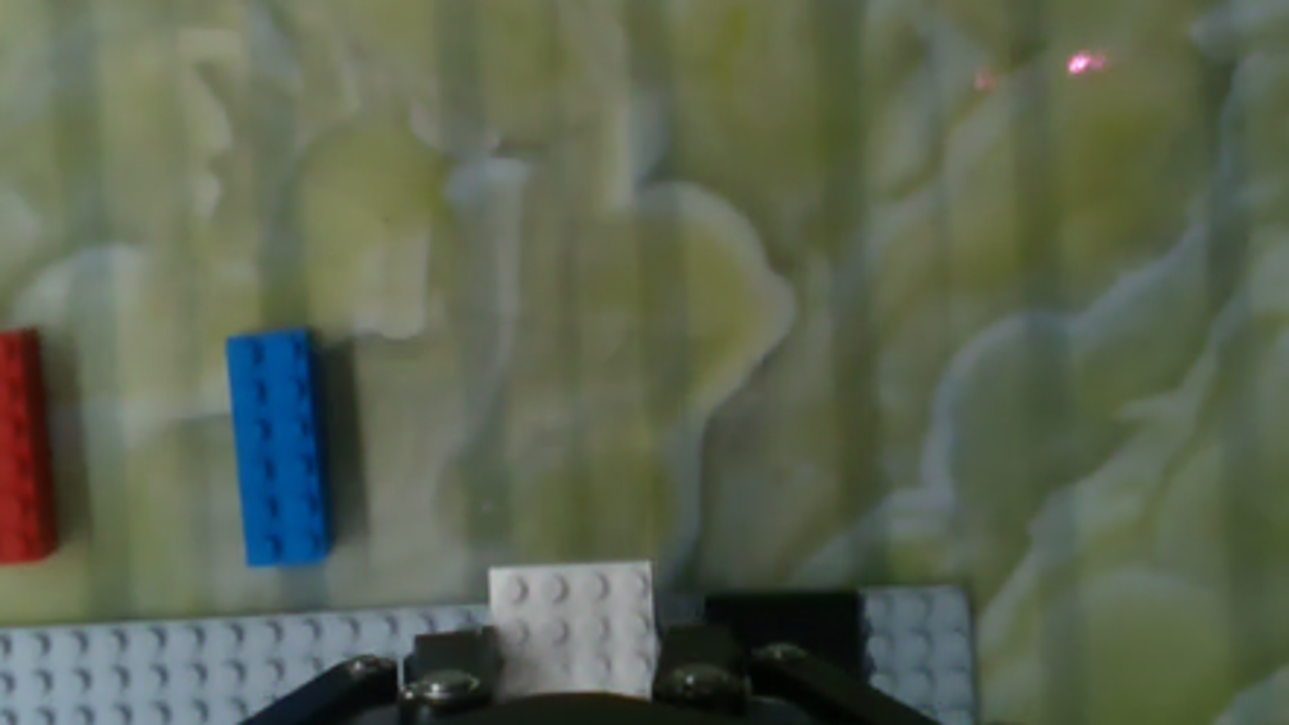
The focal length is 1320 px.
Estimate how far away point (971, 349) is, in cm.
28.0
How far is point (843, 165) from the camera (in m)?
0.28
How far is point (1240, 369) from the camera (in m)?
0.28
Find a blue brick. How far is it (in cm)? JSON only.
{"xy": [273, 358], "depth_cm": 26.8}
